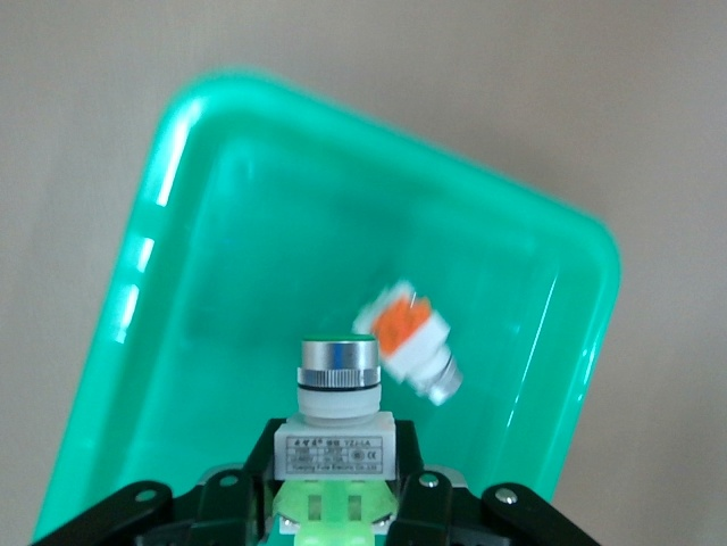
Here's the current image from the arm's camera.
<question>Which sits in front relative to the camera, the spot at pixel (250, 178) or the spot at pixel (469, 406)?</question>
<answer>The spot at pixel (250, 178)</answer>
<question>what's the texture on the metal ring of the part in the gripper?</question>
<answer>fine vertical ridges</answer>
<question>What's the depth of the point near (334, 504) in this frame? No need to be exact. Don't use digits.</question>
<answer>Thirteen centimetres</answer>
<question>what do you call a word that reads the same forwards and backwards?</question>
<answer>it's called a palindrome.</answer>
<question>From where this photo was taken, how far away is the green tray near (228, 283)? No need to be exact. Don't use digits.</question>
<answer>Twenty-three centimetres</answer>
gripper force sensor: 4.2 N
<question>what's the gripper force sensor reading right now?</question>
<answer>it's reading 4.2 N.</answer>
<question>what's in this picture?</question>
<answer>a black gripper is holding a white and silver push-button switch over a green tray that has a similar part with an orange section lying in it.</answer>
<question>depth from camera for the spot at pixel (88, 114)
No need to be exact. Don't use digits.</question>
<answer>Twenty centimetres</answer>
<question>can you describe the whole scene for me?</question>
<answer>a shiny green plastic tray with rounded corners sits at an angle on a plain greyish-beige surface. a gripper with black arms reaches in from the bottom and holds a white part with a silver metal top. another white part with an orange section lies in the tray, looking a bit blurry.</answer>
